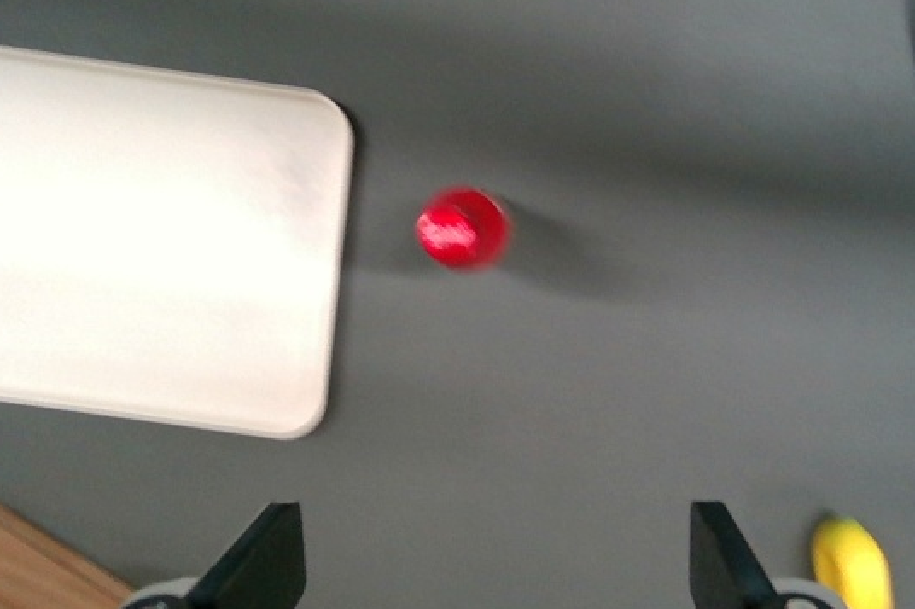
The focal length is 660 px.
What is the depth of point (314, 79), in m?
0.493
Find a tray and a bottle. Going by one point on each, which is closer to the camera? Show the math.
Tray: at (147, 244), depth ≈ 50.5 cm
Bottle: at (461, 227), depth ≈ 32.7 cm
Compare the depths: 32.7 < 50.5
Closer to the camera: bottle
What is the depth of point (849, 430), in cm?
53.1
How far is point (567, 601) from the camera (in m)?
0.543
